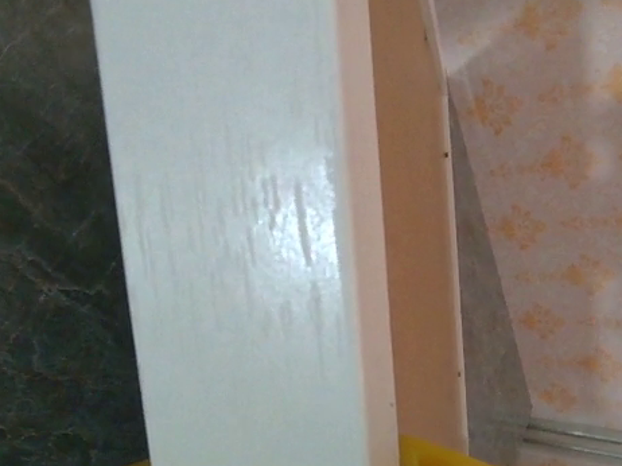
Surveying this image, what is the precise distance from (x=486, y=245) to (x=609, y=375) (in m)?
0.245

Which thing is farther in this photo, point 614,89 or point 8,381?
point 614,89

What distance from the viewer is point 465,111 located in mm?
548

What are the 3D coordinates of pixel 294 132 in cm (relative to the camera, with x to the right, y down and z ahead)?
(-0.2, -1.0, 5.4)

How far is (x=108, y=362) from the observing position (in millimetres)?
230

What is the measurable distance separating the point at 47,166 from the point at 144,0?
0.589 feet

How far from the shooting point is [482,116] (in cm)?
54.2

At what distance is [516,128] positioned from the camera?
53.1 centimetres

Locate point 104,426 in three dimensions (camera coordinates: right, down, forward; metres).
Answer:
(-0.090, 0.085, 0.226)

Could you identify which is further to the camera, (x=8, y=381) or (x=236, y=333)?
(x=8, y=381)

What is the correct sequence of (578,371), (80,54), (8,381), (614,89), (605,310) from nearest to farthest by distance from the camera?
(8,381) < (80,54) < (614,89) < (605,310) < (578,371)

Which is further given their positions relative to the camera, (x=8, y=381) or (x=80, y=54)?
(x=80, y=54)

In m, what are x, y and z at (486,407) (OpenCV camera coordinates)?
(0.205, 0.203, 0.597)

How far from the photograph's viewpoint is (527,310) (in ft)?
2.151

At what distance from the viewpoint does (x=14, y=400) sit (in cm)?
19.8

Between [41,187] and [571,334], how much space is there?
2.064 feet

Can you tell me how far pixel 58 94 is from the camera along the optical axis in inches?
8.64

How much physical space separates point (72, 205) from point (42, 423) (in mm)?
89

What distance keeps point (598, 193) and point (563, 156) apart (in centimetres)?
5.3

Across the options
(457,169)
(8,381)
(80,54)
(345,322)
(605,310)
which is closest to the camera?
(345,322)

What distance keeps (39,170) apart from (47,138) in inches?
0.54

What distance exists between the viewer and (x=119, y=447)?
0.759 feet

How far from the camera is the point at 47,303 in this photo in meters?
0.211
